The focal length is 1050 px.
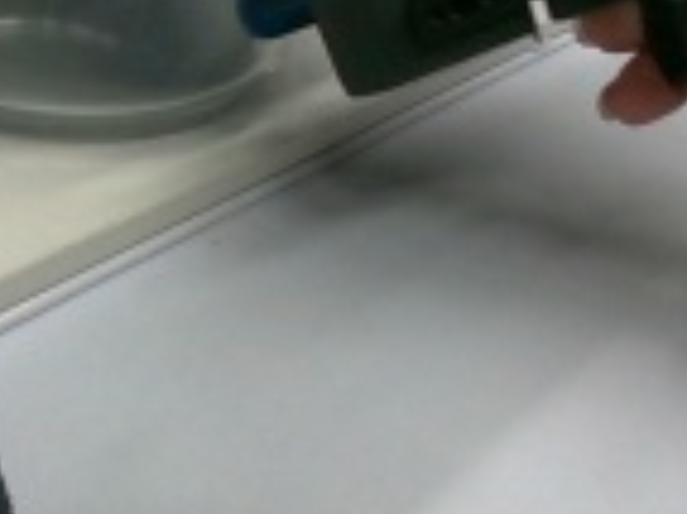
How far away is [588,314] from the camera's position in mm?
263

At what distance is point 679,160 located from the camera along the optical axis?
1.081 ft

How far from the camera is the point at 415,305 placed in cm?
25.1

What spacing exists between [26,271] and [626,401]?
0.14m

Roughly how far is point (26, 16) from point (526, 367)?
5.23 inches

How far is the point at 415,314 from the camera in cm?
25.0

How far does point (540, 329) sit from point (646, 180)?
0.09 metres

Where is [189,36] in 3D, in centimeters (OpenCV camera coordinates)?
(-3.3, -4.8, 23.6)

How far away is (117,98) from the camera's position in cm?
24.2

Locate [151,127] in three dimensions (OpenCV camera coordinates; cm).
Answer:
(-4.5, -3.0, 25.4)

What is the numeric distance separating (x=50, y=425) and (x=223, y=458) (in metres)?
0.03

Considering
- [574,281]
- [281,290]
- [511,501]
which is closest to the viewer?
[511,501]

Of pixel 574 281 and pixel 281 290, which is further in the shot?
pixel 574 281

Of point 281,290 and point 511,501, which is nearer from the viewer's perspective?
point 511,501

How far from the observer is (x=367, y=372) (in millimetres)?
232

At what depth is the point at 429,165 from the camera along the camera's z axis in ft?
0.97

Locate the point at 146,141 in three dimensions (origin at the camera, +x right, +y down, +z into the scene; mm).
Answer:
(-46, -27, 254)

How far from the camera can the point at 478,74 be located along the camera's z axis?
1.108 feet

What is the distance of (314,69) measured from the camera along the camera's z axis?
0.29 meters

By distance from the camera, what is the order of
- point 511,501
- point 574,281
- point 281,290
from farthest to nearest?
1. point 574,281
2. point 281,290
3. point 511,501

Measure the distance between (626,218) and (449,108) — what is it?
0.211 feet

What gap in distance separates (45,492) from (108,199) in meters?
0.07
